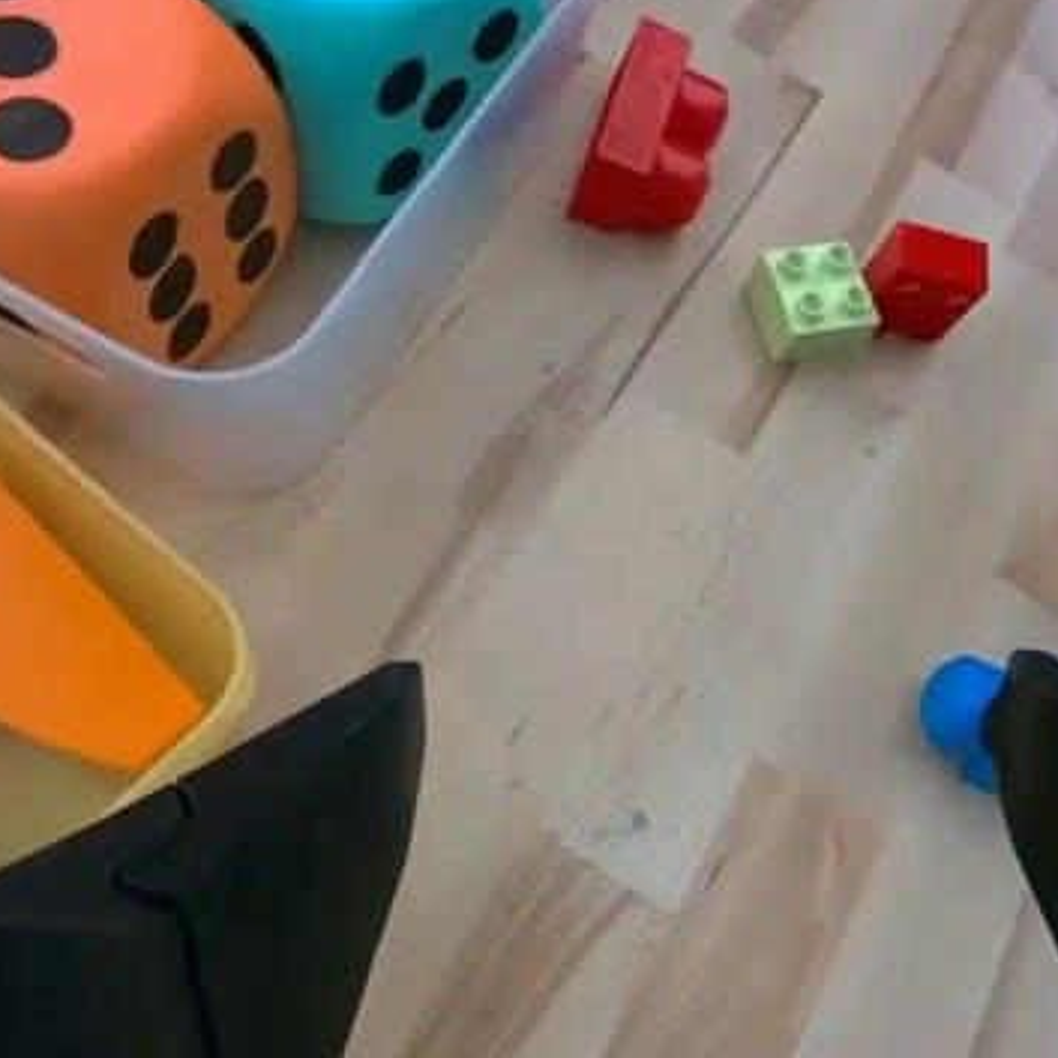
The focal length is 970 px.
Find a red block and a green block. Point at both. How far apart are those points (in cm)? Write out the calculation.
Red block: at (663, 112), depth ≈ 30.7 cm
Green block: at (810, 304), depth ≈ 30.6 cm
Difference in the image plane ≈ 7.7 cm
Depth difference = 30.7 − 30.6 = 0.1 cm
Straight-line distance = √(difference in the image plane² + depth difference²) = √(7.7² + 0.1²) = 7.7 cm
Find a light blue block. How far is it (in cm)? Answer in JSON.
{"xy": [391, 52], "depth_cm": 23.8}
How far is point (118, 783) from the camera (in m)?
0.235
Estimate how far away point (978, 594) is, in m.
0.306
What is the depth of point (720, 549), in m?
0.292
